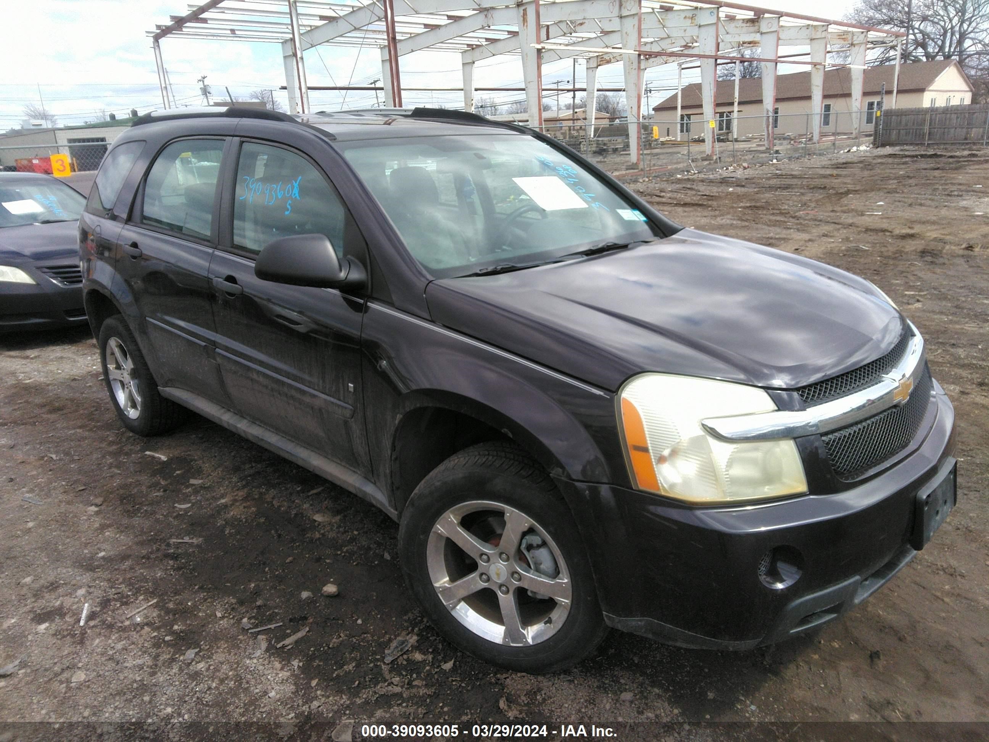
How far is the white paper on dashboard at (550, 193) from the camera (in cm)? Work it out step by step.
Endpoints: (512, 178), (587, 207)
Real size ≈ 37.1 cm
Apparent size = √((587 − 512)² + (207 − 178)²) = 80 px
Focal length ≈ 720 px
Depth = focal length × real size / apparent size = 720 × 37.1 / 80 = 333.9 cm
